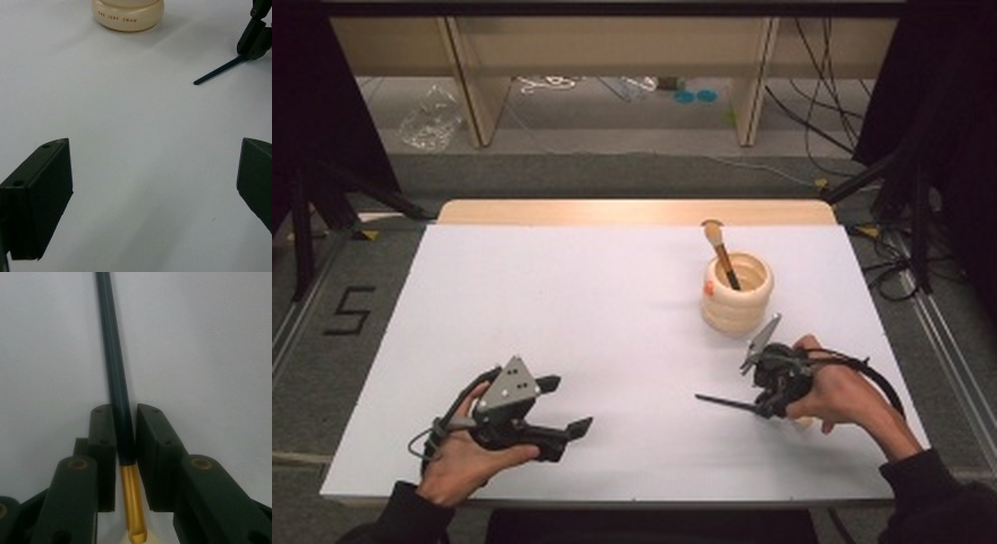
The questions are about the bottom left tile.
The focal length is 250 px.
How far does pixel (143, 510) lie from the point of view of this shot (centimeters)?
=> Maybe 9.7 cm.
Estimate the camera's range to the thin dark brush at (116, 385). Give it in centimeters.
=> The depth is 9.7 cm.
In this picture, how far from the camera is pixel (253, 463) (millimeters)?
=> Around 121 mm.
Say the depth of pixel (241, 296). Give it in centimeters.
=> Close to 11.5 cm.
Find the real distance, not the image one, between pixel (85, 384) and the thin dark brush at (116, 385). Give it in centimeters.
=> approx 1.9 cm
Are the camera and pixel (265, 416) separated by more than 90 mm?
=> Yes.
